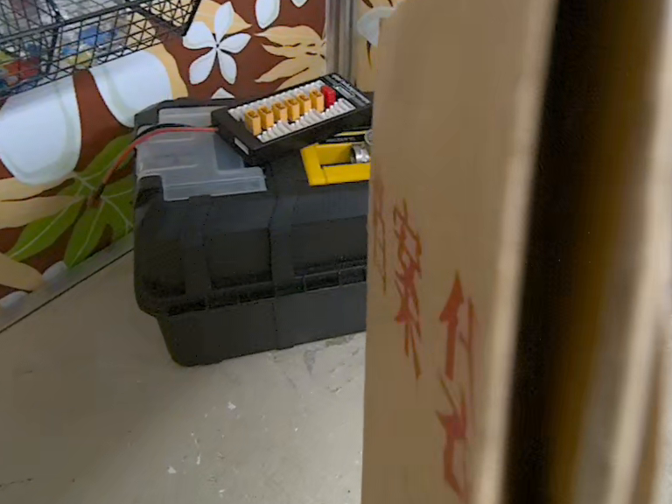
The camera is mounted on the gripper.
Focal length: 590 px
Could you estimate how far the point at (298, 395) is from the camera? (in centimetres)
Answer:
61.2 centimetres
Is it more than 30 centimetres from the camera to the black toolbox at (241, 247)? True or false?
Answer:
true
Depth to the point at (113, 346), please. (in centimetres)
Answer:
65.8 centimetres
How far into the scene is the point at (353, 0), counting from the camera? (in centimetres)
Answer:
88.4 centimetres
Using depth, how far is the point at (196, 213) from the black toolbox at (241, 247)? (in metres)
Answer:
0.043 metres
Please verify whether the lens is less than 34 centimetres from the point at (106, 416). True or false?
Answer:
false
